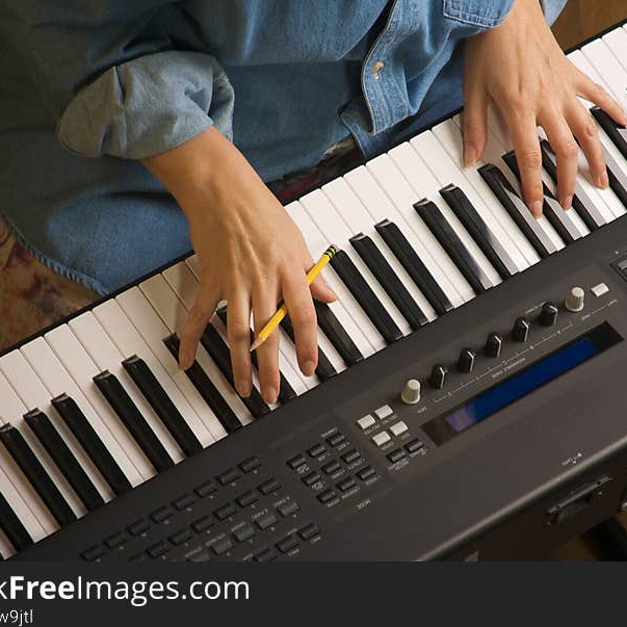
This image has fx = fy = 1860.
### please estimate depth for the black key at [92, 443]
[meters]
1.46

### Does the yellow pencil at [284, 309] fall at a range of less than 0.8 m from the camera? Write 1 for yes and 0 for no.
0

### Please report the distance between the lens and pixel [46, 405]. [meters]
1.48

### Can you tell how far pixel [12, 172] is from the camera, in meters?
1.62

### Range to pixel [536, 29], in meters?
1.63

